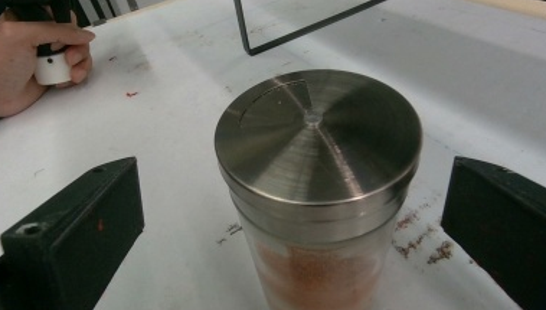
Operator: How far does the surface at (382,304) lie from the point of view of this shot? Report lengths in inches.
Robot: ~5.5 inches
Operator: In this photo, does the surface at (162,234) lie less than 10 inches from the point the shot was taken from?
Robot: Yes
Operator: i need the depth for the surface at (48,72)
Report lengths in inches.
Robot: ~11.1 inches
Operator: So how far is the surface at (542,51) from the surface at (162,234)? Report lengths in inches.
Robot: ~12.7 inches
